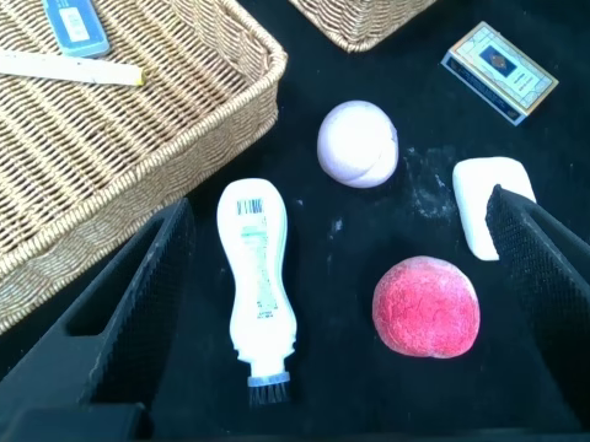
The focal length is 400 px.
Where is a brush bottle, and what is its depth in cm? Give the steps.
Position in the image: (257, 283)
Opposite edges: (246, 178), (271, 384)
Size in pixels = √((271 − 246)² + (384 − 178)²) = 208 px
Real size ≈ 13.7 cm
Depth = focal length × real size ÷ size in pixels = 400 × 13.7 ÷ 208 = 26.3 cm
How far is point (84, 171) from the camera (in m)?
0.293
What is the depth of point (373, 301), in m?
0.275
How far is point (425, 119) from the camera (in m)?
0.366
